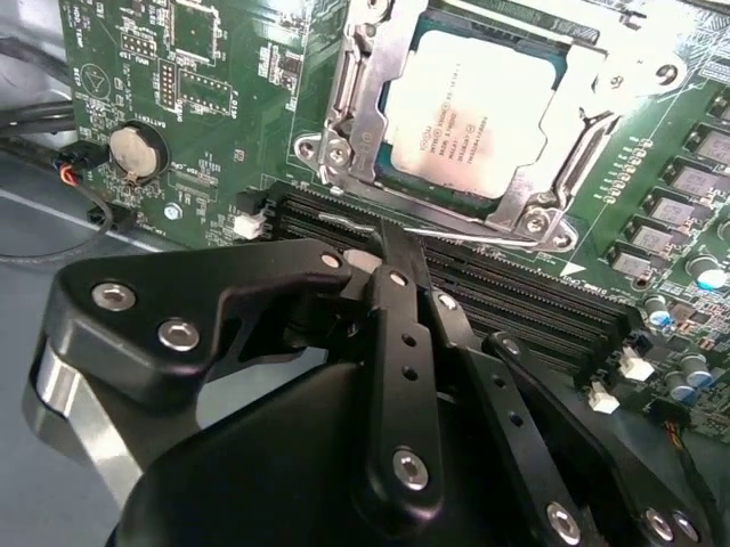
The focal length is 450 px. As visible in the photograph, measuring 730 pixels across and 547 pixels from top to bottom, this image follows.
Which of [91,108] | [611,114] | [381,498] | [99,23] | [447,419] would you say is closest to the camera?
[381,498]

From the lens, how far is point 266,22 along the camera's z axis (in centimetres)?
14.1

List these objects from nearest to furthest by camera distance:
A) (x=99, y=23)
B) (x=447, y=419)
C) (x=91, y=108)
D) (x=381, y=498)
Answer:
(x=381, y=498) → (x=447, y=419) → (x=99, y=23) → (x=91, y=108)

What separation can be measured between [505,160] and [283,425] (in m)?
0.11

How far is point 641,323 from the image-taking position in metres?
0.16

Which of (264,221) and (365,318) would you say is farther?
(264,221)

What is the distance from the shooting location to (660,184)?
0.14 m

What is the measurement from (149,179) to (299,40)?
0.09 m

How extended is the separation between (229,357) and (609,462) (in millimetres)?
82

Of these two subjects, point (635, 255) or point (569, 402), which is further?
point (635, 255)

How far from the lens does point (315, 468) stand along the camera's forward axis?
0.07 meters

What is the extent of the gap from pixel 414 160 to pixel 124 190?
0.423 ft

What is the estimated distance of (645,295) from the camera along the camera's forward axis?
160mm

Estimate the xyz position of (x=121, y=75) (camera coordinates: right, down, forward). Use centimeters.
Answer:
(-8.9, -7.1, 16.4)

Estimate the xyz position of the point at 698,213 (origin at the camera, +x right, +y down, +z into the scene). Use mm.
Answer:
(105, -18, 140)

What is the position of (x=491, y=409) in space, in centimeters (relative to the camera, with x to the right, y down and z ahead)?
(2.4, 2.7, 8.6)

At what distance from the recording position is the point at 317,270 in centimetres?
10.8

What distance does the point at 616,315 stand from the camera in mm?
162

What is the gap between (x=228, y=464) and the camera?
0.202 ft

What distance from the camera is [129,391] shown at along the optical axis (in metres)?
0.07

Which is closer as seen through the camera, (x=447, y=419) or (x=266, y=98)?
(x=447, y=419)

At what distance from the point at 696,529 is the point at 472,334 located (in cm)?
5.8

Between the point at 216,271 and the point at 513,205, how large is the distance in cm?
9.9
